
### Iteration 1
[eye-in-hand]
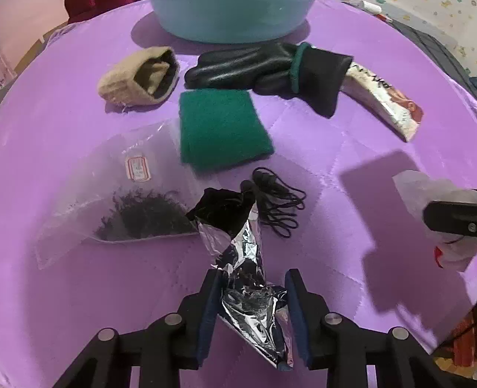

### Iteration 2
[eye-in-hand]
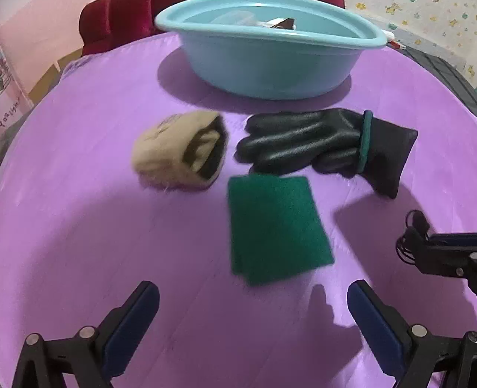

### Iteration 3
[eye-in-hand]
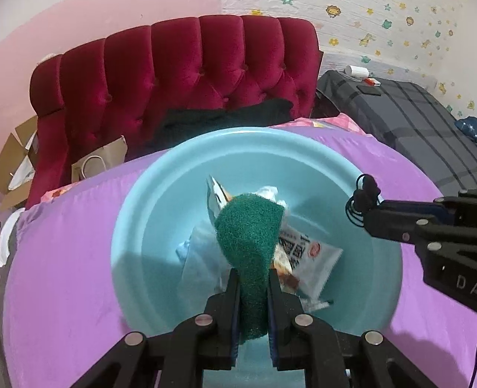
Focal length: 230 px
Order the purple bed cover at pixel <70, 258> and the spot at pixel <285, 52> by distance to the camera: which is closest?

the purple bed cover at pixel <70, 258>

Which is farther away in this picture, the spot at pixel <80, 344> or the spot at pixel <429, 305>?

the spot at pixel <429, 305>

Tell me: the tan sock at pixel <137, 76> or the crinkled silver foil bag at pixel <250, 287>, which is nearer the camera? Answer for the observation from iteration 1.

the crinkled silver foil bag

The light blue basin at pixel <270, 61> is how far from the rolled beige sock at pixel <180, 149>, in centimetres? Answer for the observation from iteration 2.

11.1 cm

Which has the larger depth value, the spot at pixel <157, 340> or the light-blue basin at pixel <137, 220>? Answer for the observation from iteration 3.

the light-blue basin at pixel <137, 220>

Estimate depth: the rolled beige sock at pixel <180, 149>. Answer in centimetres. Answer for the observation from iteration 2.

13.8 cm

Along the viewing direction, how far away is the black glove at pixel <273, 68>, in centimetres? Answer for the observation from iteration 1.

17.9 cm

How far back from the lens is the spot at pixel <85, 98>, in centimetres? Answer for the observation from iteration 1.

19.5 cm

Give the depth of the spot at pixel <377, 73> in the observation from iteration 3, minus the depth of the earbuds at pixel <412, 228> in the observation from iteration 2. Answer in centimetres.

105.1 cm

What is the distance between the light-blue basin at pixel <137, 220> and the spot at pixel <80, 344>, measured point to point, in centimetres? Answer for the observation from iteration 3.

18.1 cm

